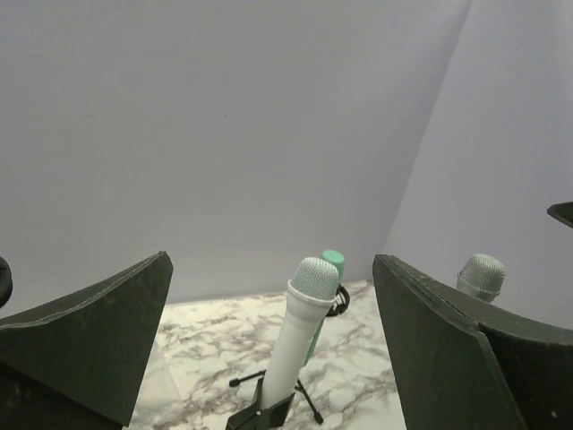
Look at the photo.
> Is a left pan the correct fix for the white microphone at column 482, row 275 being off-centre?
no
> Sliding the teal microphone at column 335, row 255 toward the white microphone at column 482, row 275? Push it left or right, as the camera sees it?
right
